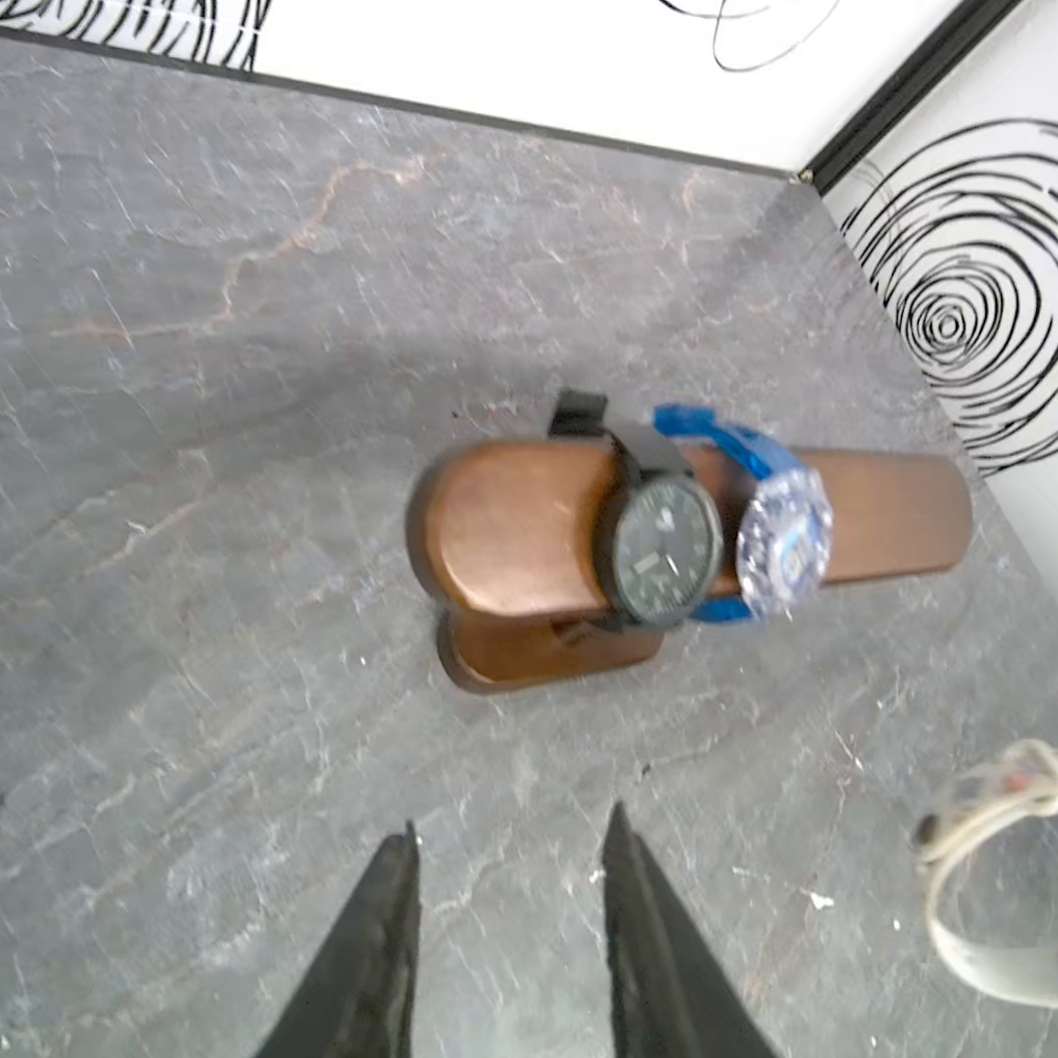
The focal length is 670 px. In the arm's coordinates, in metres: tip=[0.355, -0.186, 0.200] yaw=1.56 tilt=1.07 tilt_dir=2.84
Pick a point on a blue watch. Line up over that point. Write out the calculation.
Blue watch: at (784, 538)
Going straight down, the gripper lands at: (263, 885)
Error right in the picture ≈ 0.109 m
Error up in the picture ≈ 0.083 m
Picture right, in the arm's axes = (cos(yaw), sin(yaw)) = (cos(1.56), sin(1.56)) = (0.011, 1.000)
Picture up, in the arm's axes = (-sin(yaw), cos(yaw)) = (-1.000, 0.011)
Move = error right × picture right + error up × picture up = 0.109 × (0.011, 1.000) + 0.083 × (-1.000, 0.011) = (-0.082, 0.110) m
New position = tip + move = (0.355, -0.186) + (-0.082, 0.110) = (0.273, -0.076) m
Length of the move = √((-0.082)² + 0.110²) = 0.137 m
Lined up to begin with (within 0.02 m)? 0.137 ≥ 0.02, so no
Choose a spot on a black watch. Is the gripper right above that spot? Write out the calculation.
Black watch: at (666, 549)
Going straight down, the gripper lands at: (263, 885)
Error right in the picture ≈ 0.069 m
Error up in the picture ≈ 0.075 m
Picture right, in the arm's axes = (cos(yaw), sin(yaw)) = (cos(1.56), sin(1.56)) = (0.011, 1.000)
Picture up, in the arm's axes = (-sin(yaw), cos(yaw)) = (-1.000, 0.011)
Move = error right × picture right + error up × picture up = 0.069 × (0.011, 1.000) + 0.075 × (-1.000, 0.011) = (-0.074, 0.070) m
New position = tip + move = (0.355, -0.186) + (-0.074, 0.070) = (0.281, -0.116) m
Length of the move = √((-0.074)² + 0.070²) = 0.102 m
Lined up (within 0.02 m)? 0.102 ≥ 0.02, so no
